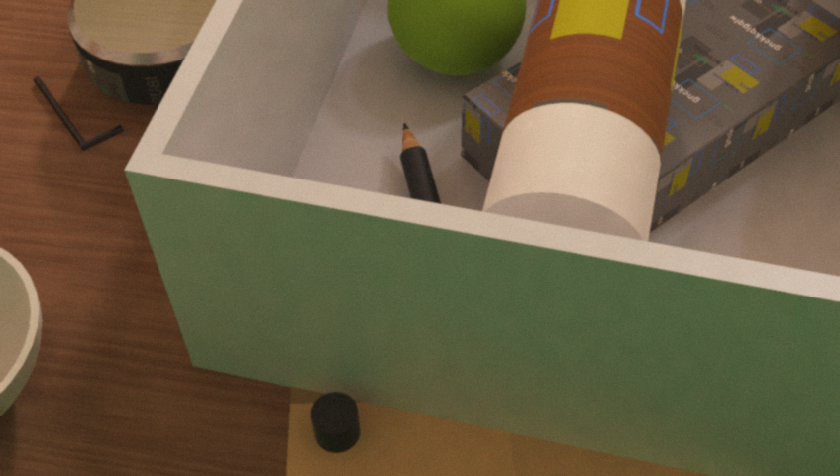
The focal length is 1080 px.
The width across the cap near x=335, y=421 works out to 17 mm.
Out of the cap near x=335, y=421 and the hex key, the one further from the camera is the hex key.
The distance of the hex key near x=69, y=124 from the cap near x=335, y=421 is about 215 mm.
